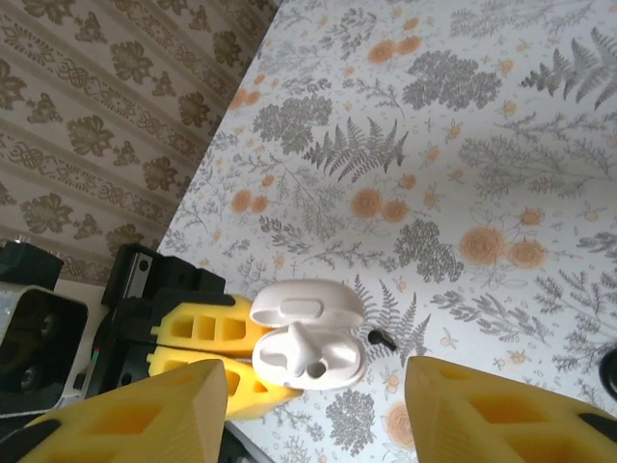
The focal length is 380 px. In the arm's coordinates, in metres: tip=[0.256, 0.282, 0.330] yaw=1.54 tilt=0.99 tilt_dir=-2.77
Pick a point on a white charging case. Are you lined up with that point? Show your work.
White charging case: pixel (308, 338)
Spot straight below the gripper: (495, 395)
Gap right in the image ≈ -0.022 m
Gap up in the image ≈ 0.015 m
Image right, in the arm's axes = (cos(yaw), sin(yaw)) = (cos(1.54), sin(1.54)) = (0.031, 1.000)
Image up, in the arm's axes = (-sin(yaw), cos(yaw)) = (-1.000, 0.031)
Move = gap right × image right + gap up × image up = -0.022 × (0.031, 1.000) + 0.015 × (-1.000, 0.031) = (-0.016, -0.022) m
Goal = tip + move = (0.256, 0.282) + (-0.016, -0.022) = (0.240, 0.260) m
Distance to move = √((-0.016)² + (-0.022)²) = 0.027 m
Lined up (within 0.02 m)? 0.027 ≥ 0.02, so no
